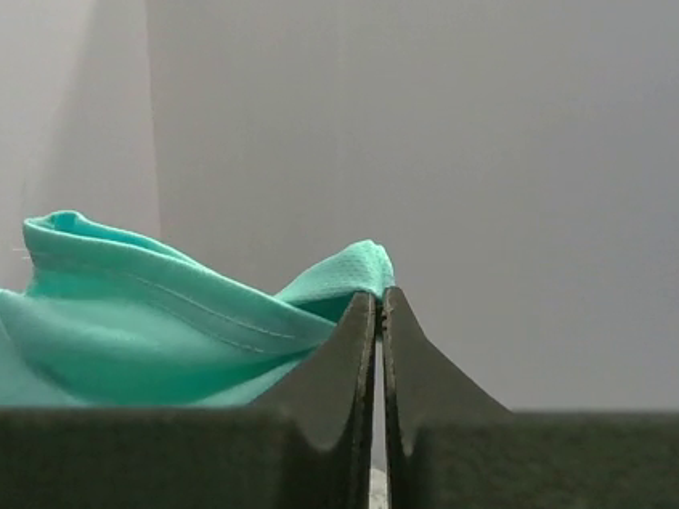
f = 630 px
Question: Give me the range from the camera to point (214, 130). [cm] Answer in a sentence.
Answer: It's 106.5 centimetres away.

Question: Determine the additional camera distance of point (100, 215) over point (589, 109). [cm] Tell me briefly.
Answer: 36.7 centimetres behind.

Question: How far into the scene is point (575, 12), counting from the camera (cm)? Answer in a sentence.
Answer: It's about 69.5 centimetres away.

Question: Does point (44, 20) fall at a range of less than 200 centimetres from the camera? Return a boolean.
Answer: True

